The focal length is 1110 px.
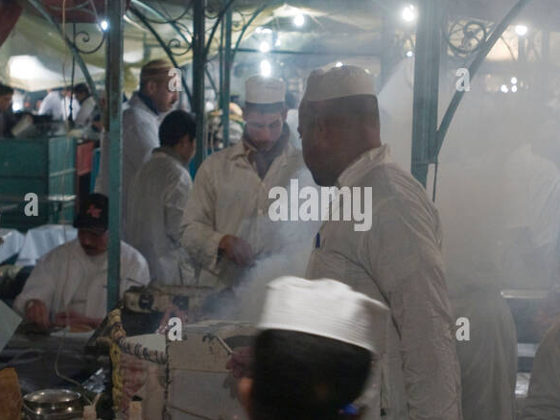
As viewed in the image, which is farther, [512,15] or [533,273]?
[533,273]

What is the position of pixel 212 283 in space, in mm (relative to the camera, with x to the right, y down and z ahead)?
(-392, 428, 6433)

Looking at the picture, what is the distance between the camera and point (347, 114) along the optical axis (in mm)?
3676

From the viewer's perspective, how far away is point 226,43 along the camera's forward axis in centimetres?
1270

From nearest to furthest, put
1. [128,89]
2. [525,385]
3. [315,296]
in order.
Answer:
[315,296] < [525,385] < [128,89]

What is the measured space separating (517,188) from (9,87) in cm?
928

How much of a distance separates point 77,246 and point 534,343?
3.35m

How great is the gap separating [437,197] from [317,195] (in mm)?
766

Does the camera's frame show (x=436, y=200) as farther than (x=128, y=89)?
No

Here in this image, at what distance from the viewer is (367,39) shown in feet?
67.3

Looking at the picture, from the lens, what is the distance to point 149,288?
5674mm

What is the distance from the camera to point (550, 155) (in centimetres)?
1209

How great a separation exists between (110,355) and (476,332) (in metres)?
1.87

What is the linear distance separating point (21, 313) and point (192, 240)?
1418 millimetres

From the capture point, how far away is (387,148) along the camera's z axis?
147 inches

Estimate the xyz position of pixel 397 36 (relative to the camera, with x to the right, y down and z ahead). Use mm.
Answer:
(1611, -2366, 15174)

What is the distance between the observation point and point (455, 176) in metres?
6.17

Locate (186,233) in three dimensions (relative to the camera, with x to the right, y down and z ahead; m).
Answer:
(-0.52, 0.13, 6.23)

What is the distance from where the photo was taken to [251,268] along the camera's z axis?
5.71 meters

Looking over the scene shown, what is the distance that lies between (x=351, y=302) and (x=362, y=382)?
15 centimetres

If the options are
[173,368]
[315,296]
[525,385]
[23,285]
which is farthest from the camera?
[23,285]

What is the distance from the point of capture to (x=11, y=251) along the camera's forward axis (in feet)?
35.9

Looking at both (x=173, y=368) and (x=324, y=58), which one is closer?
(x=173, y=368)
